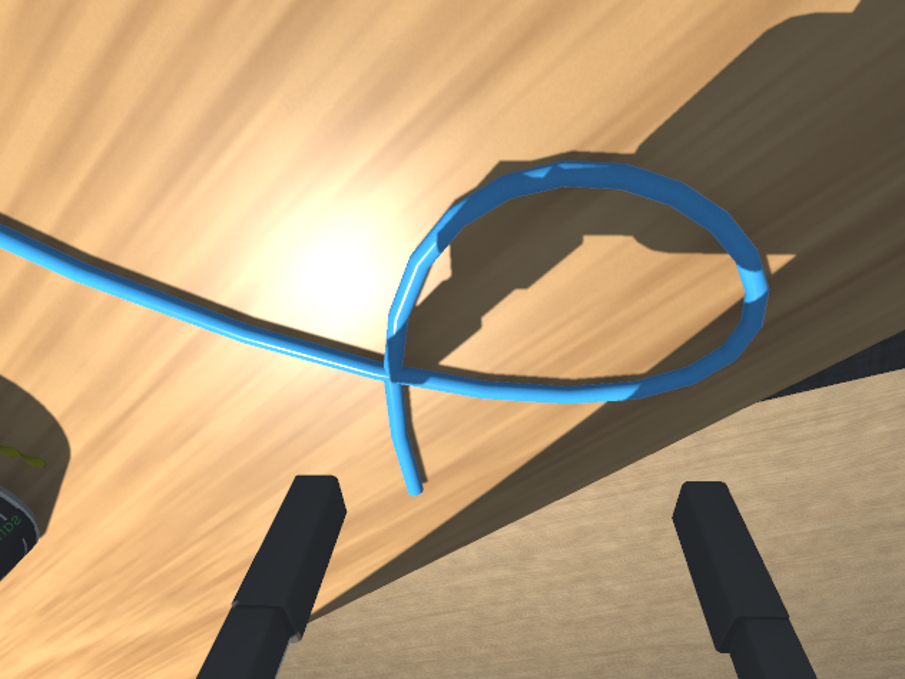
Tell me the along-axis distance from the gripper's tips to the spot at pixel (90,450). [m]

It's 0.046 m.

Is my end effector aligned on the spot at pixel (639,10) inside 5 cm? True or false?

False

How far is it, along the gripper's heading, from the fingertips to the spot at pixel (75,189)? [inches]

About 1.8 in.

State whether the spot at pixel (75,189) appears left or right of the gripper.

The answer is left.

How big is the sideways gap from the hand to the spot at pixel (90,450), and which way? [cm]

About 15.8 cm left, I think.

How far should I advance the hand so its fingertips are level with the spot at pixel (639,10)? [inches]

Approx. 1.8 in.

